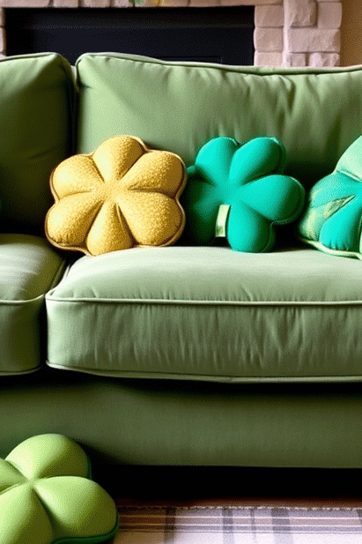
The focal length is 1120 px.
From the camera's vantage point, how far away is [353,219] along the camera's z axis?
2329 millimetres

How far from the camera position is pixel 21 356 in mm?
2088

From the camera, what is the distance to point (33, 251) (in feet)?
7.84

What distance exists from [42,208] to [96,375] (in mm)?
622

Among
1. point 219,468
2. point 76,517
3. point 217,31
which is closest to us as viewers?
point 76,517

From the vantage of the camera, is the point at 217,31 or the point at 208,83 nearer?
the point at 208,83

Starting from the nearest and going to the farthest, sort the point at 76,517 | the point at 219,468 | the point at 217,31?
the point at 76,517 → the point at 219,468 → the point at 217,31

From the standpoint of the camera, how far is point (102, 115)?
8.60 feet

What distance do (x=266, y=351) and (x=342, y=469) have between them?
1.36ft

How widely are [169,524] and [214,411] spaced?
0.22m

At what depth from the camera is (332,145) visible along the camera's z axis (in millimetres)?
2571

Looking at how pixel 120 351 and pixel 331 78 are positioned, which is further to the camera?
pixel 331 78

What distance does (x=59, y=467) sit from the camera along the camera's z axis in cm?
206

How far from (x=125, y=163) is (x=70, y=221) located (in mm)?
178

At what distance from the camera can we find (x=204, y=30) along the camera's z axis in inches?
175

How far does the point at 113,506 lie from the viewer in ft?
6.81

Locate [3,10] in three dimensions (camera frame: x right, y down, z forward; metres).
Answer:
(-0.71, -1.04, 4.35)

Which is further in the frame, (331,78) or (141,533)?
(331,78)

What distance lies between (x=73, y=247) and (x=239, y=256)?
384mm

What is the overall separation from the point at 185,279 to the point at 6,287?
336 millimetres

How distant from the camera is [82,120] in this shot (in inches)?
105

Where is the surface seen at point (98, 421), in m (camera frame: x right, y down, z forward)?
(-0.16, 0.28, 2.17)

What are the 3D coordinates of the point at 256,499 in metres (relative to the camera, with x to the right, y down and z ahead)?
(0.14, 0.44, 2.24)
